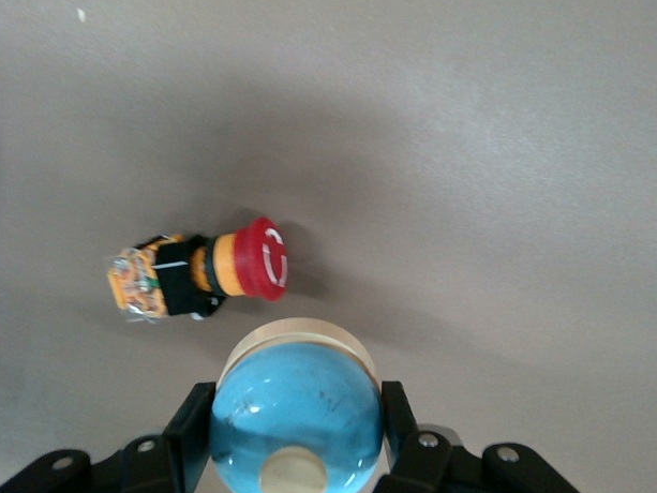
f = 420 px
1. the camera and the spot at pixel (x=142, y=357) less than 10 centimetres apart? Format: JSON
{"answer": false}
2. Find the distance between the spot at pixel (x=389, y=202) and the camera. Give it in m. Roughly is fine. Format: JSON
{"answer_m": 0.20}
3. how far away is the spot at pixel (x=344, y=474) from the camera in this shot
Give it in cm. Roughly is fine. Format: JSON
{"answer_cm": 12}
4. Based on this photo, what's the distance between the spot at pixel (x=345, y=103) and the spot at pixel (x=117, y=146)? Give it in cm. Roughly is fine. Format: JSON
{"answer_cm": 11}
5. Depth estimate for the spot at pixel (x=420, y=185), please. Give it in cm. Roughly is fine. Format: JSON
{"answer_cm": 20}
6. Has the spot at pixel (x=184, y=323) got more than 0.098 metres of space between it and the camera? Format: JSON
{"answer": true}
